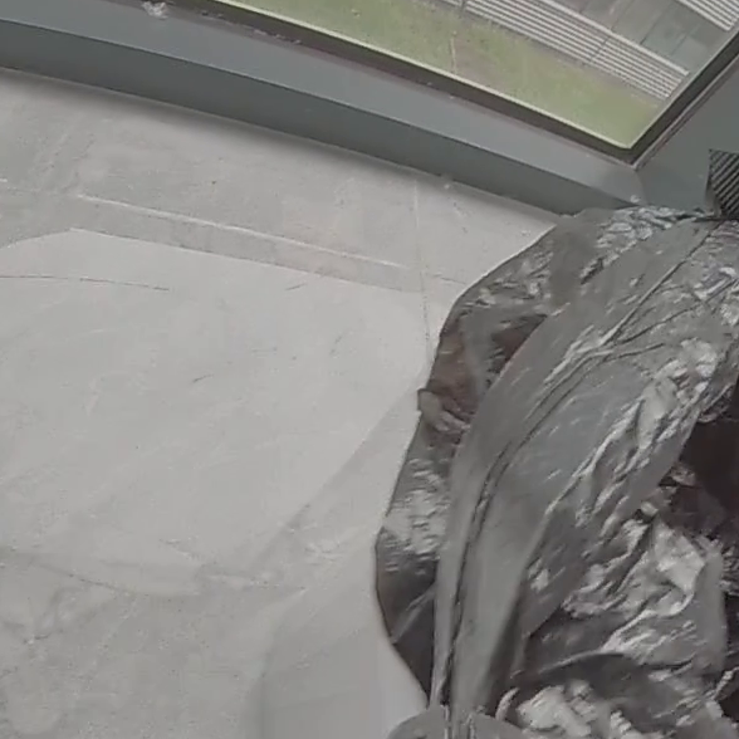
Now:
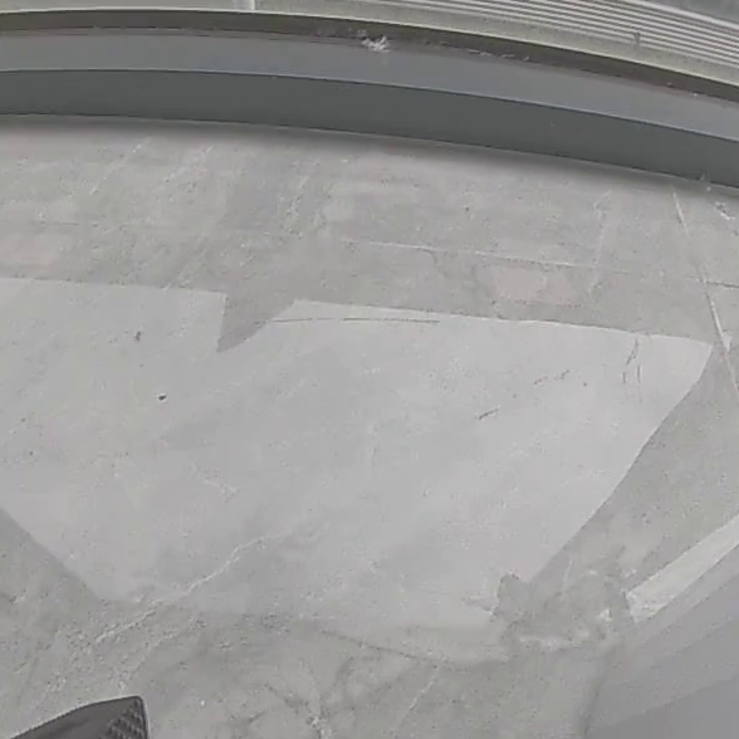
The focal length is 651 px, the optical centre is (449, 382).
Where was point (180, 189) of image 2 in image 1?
out of view
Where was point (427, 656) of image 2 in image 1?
[129, 589]
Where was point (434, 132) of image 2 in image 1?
[196, 102]
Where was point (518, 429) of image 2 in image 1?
[227, 393]
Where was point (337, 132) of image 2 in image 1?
[104, 90]
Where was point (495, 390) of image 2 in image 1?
[211, 357]
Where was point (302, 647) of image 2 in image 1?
[20, 578]
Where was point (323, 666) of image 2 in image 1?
[38, 595]
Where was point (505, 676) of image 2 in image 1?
[195, 609]
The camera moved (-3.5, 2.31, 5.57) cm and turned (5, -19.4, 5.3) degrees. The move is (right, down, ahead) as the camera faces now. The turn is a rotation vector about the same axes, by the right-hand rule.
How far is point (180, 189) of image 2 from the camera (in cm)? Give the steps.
In image 1: out of view, so can't triangulate
Depth ~ 41.5 cm
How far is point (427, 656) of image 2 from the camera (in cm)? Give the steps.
In image 1: (129, 589)
Lens distortion: too large to triangulate
Depth ~ 28.2 cm
